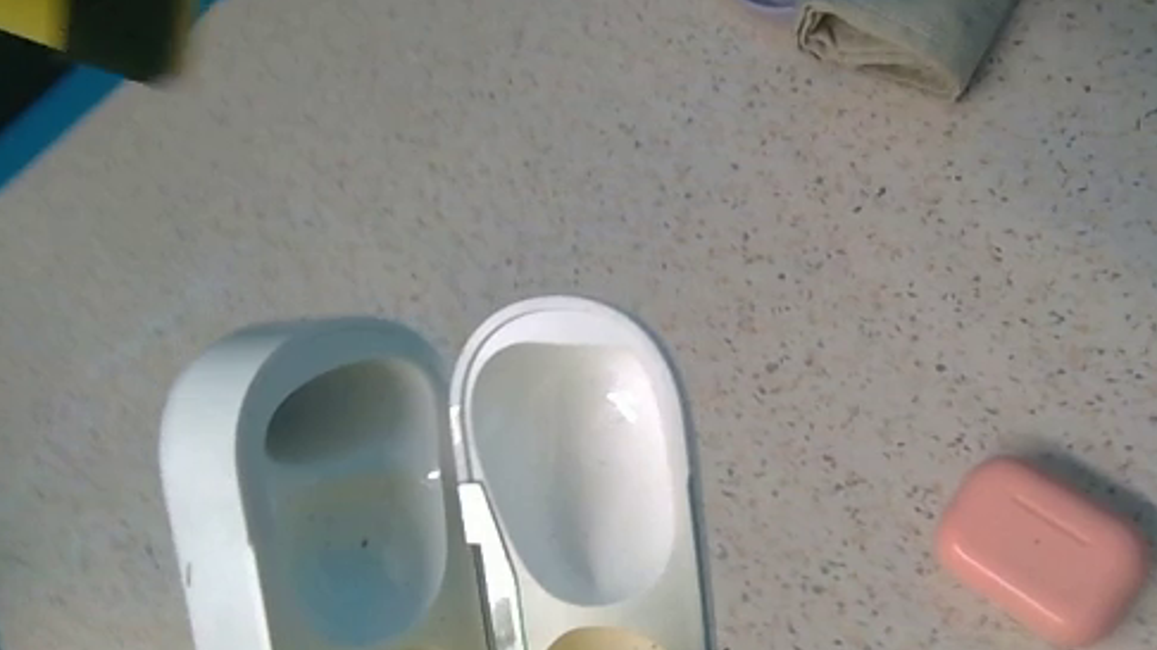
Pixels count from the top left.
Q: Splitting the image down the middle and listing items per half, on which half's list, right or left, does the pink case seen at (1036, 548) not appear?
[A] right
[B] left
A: [B] left
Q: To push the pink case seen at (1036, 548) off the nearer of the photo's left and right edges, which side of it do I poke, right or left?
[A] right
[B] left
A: [B] left
